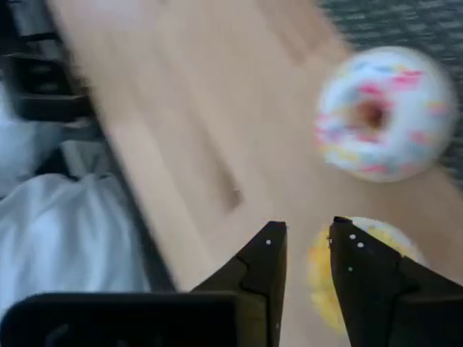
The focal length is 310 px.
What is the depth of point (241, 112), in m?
0.169
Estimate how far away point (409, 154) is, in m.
0.110
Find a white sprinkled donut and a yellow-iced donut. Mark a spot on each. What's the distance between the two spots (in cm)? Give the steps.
White sprinkled donut: pixel (388, 102), depth ~ 11.2 cm
Yellow-iced donut: pixel (382, 230), depth ~ 11.8 cm
Difference across the image ~ 4.7 cm
Depth difference = 11.8 - 11.2 = 0.6 cm
Straight-line distance = sqrt(difference across the image**2 + depth difference**2) = sqrt(4.7**2 + 0.6**2) = 4.7 cm
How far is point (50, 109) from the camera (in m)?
0.236
